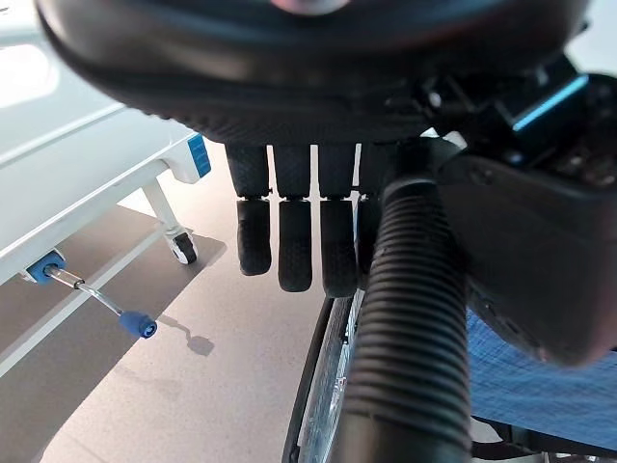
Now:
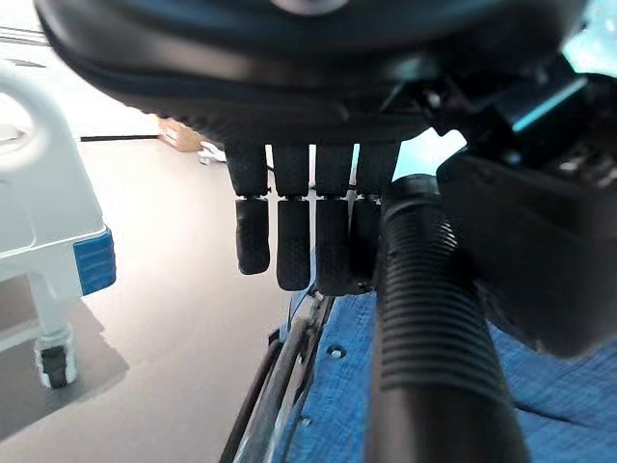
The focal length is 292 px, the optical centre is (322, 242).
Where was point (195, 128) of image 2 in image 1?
on the gripper
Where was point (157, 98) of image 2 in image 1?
on the gripper
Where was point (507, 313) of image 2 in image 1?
on the gripper
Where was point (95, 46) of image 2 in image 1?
on the gripper
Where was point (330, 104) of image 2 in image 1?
on the gripper
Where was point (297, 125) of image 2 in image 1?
on the gripper
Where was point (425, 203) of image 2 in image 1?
on the gripper
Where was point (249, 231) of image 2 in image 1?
on the gripper
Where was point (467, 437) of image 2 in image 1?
on the gripper
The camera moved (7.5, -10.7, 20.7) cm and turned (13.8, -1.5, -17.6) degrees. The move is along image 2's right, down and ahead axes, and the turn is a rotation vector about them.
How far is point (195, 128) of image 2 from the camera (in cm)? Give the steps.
In image 1: it moves with the camera, so can't triangulate
Depth ≈ 7.5 cm
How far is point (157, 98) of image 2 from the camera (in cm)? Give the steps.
In image 1: it moves with the camera, so can't triangulate
Depth ≈ 6.0 cm
